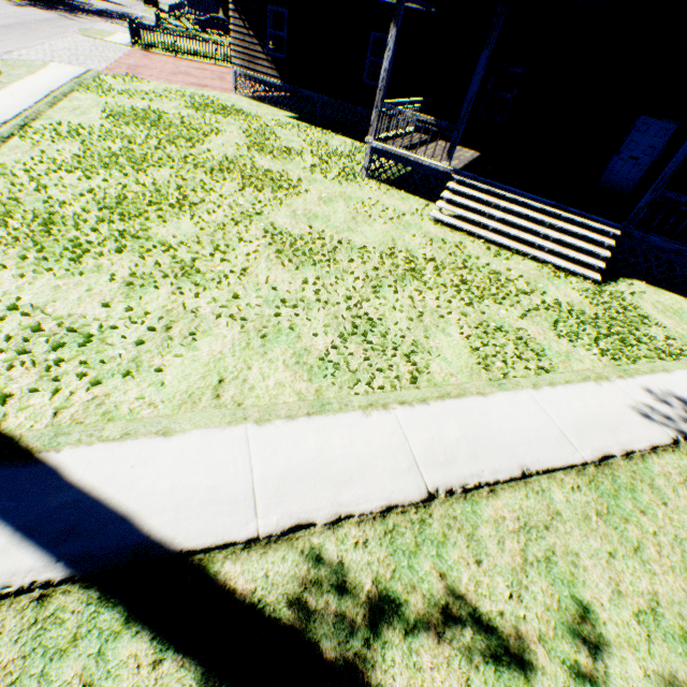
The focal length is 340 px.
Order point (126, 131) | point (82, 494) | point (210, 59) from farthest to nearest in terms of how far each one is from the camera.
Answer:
point (210, 59) > point (126, 131) > point (82, 494)

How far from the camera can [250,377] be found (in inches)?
174

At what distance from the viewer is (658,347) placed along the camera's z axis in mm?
6852

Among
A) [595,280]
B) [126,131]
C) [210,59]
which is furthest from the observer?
[210,59]

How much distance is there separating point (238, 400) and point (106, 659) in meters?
2.34

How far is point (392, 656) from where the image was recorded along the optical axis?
2.60m

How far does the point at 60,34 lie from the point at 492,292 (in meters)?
29.6

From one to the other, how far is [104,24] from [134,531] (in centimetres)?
4156

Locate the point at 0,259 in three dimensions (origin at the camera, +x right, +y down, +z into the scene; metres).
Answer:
(-5.16, -1.27, 5.17)

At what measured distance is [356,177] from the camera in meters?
11.2

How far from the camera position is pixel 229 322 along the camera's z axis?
200 inches

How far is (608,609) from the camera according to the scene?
3.11m

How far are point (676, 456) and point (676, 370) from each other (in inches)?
94.2

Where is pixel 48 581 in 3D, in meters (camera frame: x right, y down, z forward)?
(-2.19, 1.77, 2.55)

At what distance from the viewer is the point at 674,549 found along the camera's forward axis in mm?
3656

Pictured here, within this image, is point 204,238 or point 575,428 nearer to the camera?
point 575,428

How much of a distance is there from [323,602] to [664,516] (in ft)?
13.1

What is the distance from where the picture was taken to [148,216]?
675 cm

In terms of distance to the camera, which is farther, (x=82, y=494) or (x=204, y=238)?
(x=204, y=238)

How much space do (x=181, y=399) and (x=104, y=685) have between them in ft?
7.80

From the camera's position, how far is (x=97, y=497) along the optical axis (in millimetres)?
3010

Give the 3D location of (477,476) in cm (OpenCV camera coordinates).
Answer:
(150, 149, 387)

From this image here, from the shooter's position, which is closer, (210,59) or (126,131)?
(126,131)
